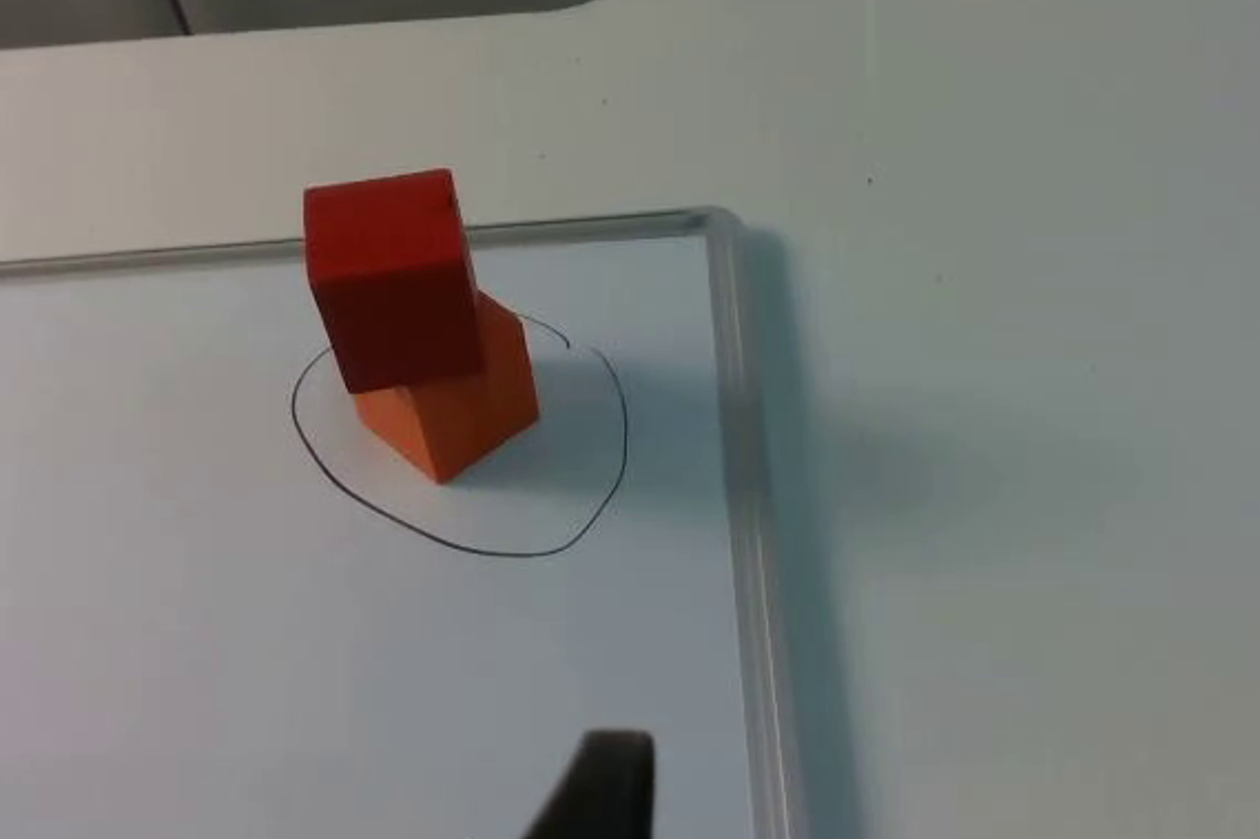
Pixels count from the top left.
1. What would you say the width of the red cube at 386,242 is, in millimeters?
About 48 mm
